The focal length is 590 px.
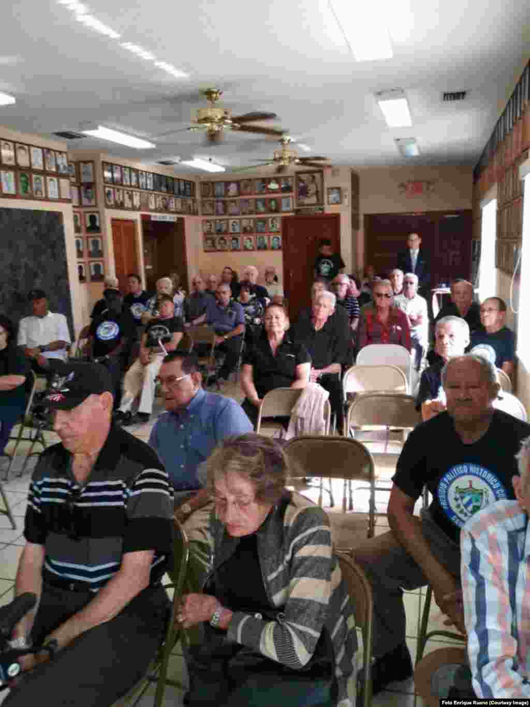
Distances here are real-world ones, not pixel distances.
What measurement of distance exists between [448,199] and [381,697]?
10678 mm

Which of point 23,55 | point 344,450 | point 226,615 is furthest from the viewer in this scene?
point 23,55

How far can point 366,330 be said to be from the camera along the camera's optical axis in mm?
5227

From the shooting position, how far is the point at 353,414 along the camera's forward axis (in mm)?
3311

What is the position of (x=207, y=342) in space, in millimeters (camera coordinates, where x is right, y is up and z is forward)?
(-702, 138, 7152)

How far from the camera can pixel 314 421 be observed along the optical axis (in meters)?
3.65

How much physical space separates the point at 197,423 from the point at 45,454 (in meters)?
0.91

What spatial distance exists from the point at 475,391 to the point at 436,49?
10.5 ft

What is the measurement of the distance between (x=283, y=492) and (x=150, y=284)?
931cm

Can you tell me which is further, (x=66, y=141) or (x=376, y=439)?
(x=66, y=141)

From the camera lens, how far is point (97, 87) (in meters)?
4.82

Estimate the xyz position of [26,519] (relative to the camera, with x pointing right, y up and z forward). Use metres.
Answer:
(-0.73, -0.51, 1.79)

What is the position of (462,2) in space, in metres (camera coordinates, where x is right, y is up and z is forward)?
(1.16, 2.05, 3.44)

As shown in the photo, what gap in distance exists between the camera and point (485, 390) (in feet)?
6.88

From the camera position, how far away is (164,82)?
4734 millimetres

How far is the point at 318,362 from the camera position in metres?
4.60

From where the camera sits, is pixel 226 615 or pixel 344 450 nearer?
pixel 226 615

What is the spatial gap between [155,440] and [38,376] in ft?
9.29

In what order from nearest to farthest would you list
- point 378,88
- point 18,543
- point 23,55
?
point 18,543 < point 23,55 < point 378,88

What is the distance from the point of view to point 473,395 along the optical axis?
2061 millimetres

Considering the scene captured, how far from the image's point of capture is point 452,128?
7383 mm

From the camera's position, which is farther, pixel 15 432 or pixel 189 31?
pixel 15 432

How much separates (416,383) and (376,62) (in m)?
2.97
